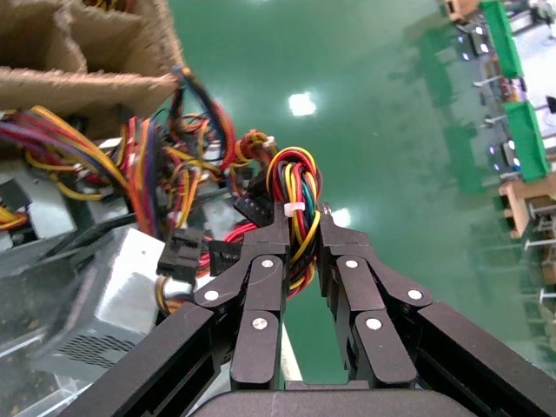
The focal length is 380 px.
Query: Can you tell me which is farther away, point [204, 166] or point [53, 207]?
Result: point [204, 166]
Query: Distance from camera: which is greater, point [142, 213] or point [400, 316]?
Result: point [142, 213]
Query: Need the closer of point [36, 278] and point [521, 184] to the camera.
Result: point [36, 278]
Query: Tell me the distance from the viewpoint to point [22, 180]. No need to be exact.
Result: 31 cm
Query: Judging from the image, how far is point [22, 180] from point [521, 184]? No need to be exact.
Result: 623 cm
Query: Tell me the distance between point [53, 207] and point [36, 278]. No need to be exact.
Result: 14 cm
